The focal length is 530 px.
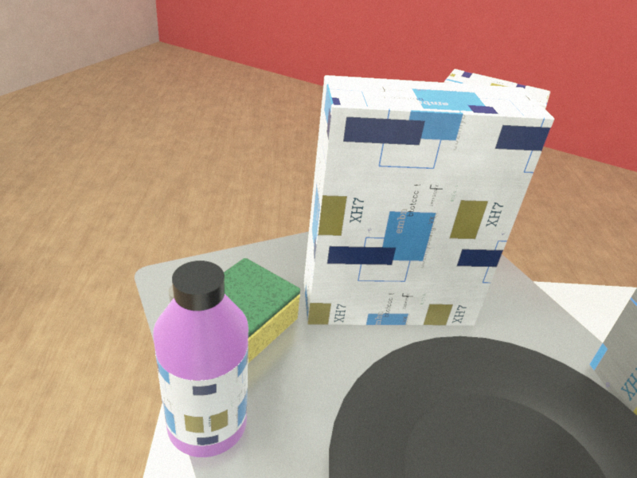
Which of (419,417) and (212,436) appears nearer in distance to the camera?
(212,436)

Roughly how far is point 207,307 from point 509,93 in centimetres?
27.7

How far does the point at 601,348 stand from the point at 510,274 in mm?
129

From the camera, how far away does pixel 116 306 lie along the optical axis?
1675 millimetres

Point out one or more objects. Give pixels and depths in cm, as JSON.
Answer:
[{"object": "box", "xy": [415, 197], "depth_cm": 40.3}, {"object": "bottle", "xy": [202, 362], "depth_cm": 31.0}]

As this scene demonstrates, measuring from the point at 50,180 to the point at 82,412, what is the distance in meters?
1.21

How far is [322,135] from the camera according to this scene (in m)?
0.40

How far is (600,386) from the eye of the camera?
0.43 meters

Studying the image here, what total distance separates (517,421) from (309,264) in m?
0.21

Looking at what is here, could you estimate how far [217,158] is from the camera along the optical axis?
2.49 meters

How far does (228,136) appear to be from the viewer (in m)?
2.68

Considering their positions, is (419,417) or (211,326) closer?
(211,326)

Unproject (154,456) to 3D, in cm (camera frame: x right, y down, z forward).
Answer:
(-11.4, 15.2, 36.7)

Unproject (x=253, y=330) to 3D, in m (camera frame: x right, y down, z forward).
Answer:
(-0.052, 0.073, 0.418)

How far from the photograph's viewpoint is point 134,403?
140.2 centimetres

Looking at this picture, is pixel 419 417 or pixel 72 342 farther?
pixel 72 342

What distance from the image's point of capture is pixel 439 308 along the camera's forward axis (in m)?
0.48

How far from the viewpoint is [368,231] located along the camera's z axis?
16.49 inches
